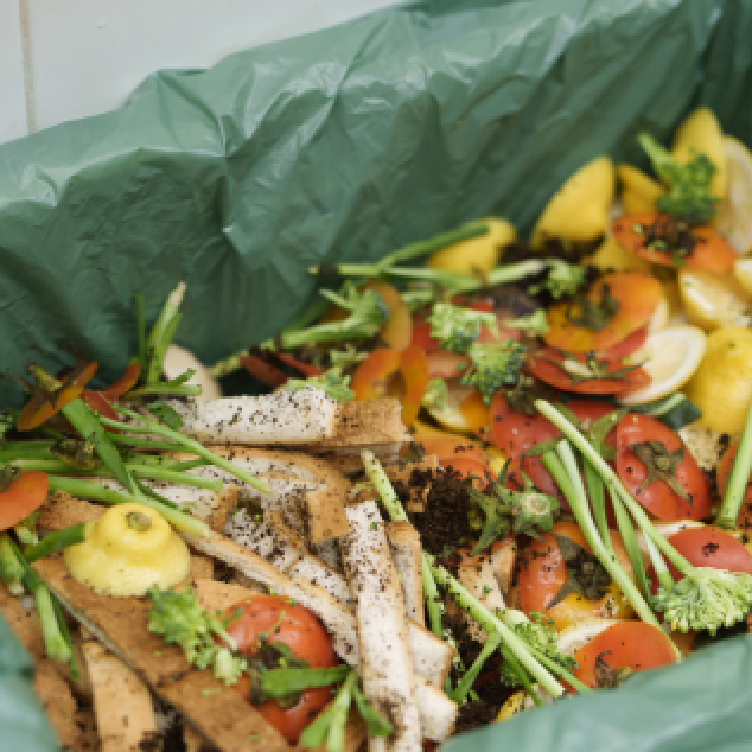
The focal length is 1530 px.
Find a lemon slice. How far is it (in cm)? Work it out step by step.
Location: (741, 198)
Edges: (736, 138), (741, 255)
Size in pixels = √((741 - 736)² + (255 - 138)²) = 117 px
Actual size ≈ 5.4 cm
Depth = focal length · actual size / size in pixels = 1530 · 5.4 / 117 = 70.6 cm
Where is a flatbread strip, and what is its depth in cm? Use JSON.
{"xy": [200, 700], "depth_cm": 52.0}
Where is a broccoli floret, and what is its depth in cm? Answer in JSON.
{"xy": [708, 601], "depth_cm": 58.6}
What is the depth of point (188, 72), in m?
0.607
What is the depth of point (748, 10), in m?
0.686
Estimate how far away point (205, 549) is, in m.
0.571
